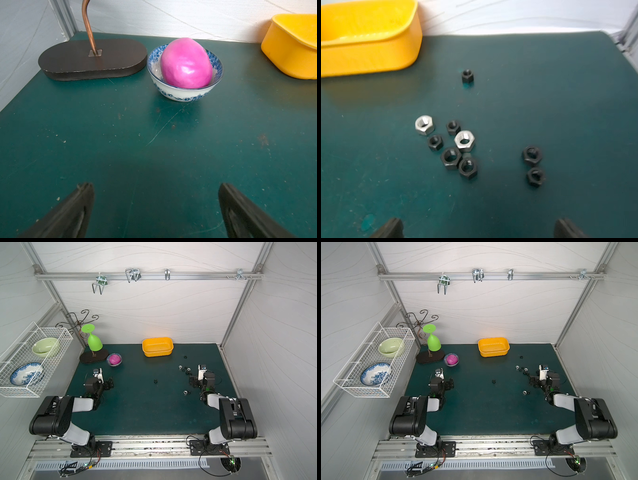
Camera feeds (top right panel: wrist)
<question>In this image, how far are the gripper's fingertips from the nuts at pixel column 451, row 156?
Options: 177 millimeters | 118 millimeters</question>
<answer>118 millimeters</answer>
